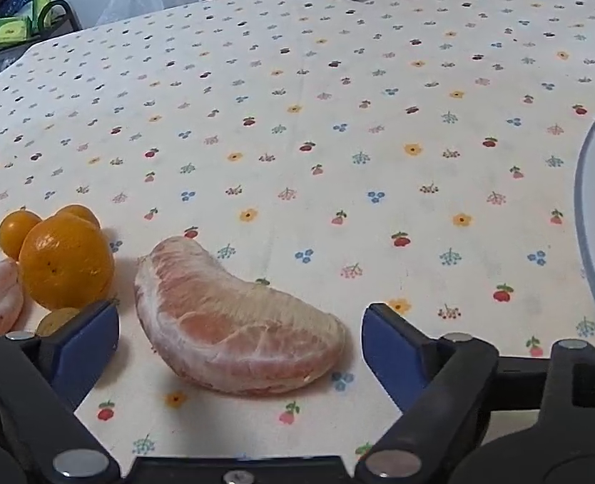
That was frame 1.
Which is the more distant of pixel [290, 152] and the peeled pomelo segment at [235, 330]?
pixel [290, 152]
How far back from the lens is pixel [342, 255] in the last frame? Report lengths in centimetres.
20.6
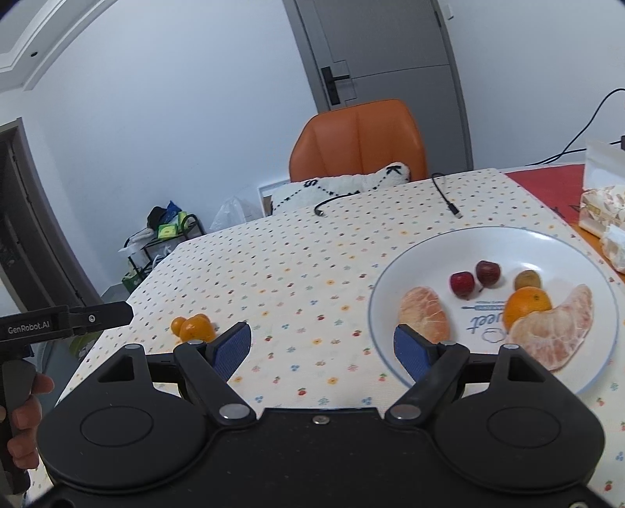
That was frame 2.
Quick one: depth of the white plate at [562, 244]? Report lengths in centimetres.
20.4
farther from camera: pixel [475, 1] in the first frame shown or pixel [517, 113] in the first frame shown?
pixel [475, 1] in the first frame shown
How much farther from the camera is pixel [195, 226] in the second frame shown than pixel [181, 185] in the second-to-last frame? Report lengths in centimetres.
167.8
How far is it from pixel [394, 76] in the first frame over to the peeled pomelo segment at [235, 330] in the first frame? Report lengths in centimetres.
19.4
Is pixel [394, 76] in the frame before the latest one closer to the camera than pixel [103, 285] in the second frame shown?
Yes.
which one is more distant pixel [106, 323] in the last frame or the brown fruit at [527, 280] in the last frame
brown fruit at [527, 280] in the last frame
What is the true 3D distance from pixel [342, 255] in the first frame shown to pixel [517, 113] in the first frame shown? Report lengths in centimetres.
12.4
